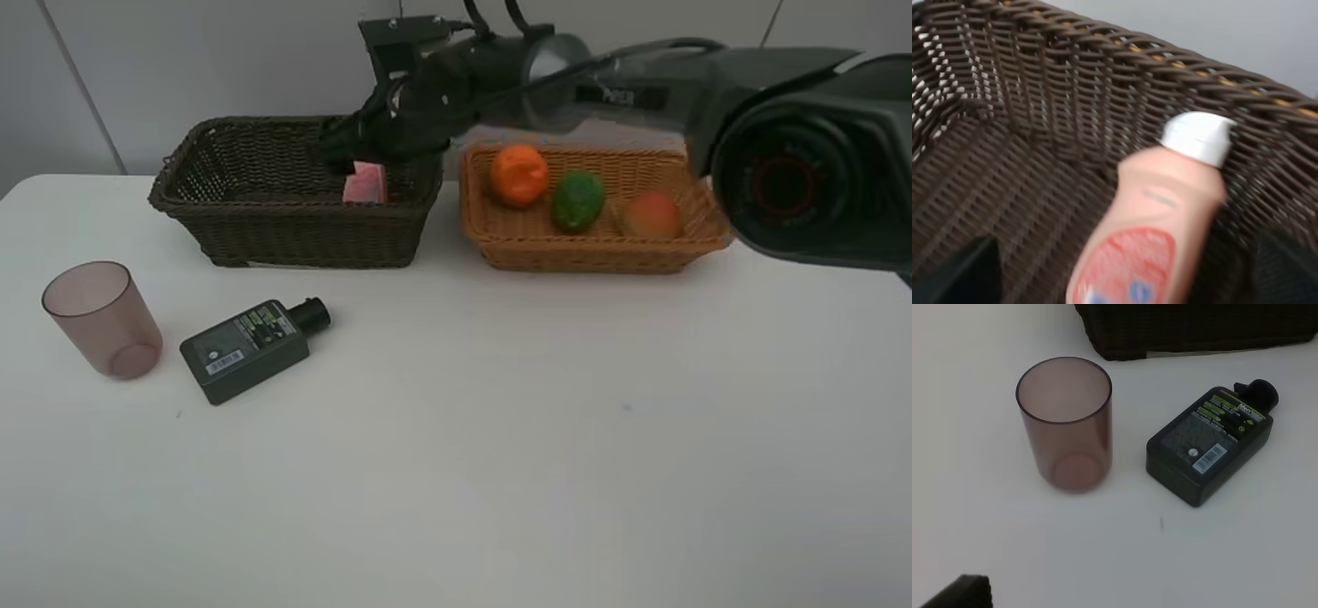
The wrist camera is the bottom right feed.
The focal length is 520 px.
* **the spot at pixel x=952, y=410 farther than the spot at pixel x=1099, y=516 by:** 0.073 m.
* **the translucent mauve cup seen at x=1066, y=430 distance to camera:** 0.365 m.
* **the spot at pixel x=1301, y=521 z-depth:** 0.422 m.
